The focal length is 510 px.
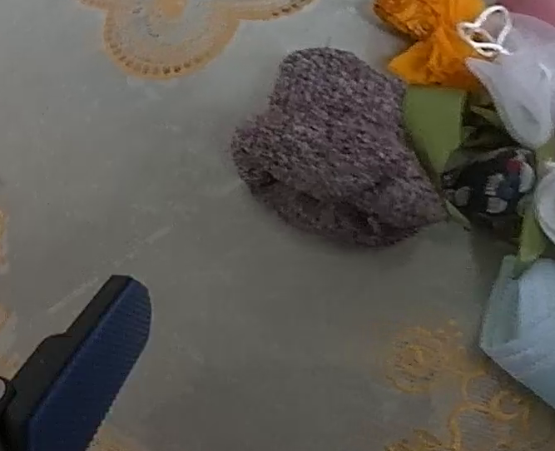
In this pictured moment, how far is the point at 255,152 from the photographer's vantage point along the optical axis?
0.597ft

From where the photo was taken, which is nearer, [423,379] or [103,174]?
[423,379]

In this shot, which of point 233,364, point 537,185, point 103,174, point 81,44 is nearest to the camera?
point 537,185

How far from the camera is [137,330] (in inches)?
4.55

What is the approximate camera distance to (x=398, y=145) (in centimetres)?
17.1

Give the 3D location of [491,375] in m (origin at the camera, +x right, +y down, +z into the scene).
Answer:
(0.081, 0.062, 0.184)

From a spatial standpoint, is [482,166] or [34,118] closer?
[482,166]

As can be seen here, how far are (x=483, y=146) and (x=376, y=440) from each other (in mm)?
125

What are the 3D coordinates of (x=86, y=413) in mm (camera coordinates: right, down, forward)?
(-38, 37, 90)

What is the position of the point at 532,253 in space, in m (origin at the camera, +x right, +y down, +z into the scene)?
(0.092, 0.013, 0.171)

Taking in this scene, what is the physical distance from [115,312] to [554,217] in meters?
0.150

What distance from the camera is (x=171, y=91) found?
0.759ft

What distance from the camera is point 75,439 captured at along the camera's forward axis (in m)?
0.085

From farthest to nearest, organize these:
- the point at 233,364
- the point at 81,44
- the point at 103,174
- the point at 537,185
the point at 81,44 > the point at 103,174 > the point at 233,364 > the point at 537,185

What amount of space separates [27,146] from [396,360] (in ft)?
0.624

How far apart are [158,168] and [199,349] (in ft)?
0.259

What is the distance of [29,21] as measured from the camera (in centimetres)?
25.1

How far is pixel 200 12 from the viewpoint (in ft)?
0.812

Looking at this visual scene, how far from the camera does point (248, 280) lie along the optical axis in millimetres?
201

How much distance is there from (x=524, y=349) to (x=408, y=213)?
68 mm

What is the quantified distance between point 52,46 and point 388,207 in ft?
0.641

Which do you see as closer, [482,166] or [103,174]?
[482,166]

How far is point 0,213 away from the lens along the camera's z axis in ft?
0.697
